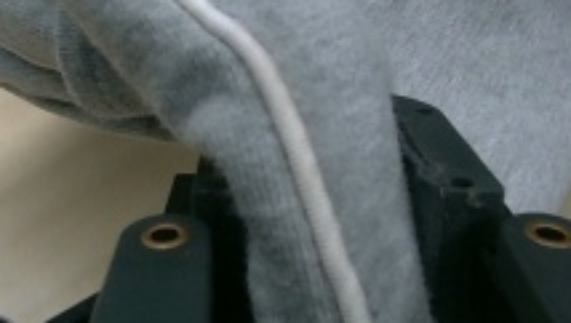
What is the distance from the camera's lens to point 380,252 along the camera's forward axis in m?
0.077

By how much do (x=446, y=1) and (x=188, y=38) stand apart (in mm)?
132

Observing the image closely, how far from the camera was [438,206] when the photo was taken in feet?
0.253

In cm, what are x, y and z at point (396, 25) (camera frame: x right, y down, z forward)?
(3.4, -4.2, 17.3)

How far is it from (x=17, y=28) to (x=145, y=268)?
56 mm

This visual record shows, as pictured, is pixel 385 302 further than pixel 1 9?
No

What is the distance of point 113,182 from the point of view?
0.673 ft

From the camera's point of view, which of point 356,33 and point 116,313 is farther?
point 356,33

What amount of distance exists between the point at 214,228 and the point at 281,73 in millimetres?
22

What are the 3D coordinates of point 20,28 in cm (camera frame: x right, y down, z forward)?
(-4.6, -2.3, 9.7)

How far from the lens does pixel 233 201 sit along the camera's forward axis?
0.077 meters

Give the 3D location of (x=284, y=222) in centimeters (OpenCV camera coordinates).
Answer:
(0.0, 0.7, 7.2)

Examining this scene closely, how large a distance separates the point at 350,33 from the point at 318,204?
27 millimetres

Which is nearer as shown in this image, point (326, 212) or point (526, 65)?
point (326, 212)

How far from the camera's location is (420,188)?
8.1 cm

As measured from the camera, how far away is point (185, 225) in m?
0.074

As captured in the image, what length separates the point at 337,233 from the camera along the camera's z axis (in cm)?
7.3

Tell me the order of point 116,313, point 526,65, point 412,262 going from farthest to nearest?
point 526,65 > point 412,262 > point 116,313

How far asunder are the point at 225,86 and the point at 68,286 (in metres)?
0.133

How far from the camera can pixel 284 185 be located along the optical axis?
0.072m

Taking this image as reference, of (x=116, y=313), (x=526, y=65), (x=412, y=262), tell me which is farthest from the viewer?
(x=526, y=65)

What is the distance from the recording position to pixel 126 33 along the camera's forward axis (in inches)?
2.97
